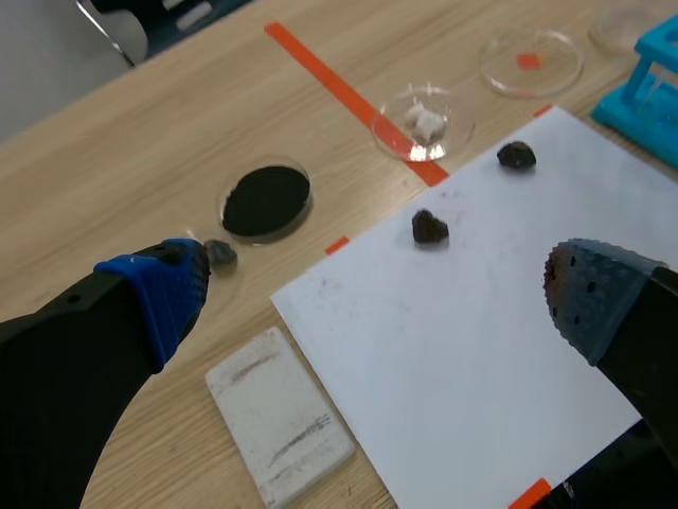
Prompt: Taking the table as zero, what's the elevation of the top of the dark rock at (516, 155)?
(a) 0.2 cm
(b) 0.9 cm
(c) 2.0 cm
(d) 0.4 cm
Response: c

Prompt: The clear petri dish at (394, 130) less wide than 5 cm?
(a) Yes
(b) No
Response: b

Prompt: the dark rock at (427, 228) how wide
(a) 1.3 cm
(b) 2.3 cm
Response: b

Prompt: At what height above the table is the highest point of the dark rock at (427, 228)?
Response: 2.2 cm.

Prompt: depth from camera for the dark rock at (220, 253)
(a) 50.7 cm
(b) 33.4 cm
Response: b

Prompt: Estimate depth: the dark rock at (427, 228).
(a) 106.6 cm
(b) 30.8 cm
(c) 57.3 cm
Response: b

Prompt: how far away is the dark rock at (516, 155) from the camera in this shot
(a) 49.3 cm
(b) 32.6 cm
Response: b

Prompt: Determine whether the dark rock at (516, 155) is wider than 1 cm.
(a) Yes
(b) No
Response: a

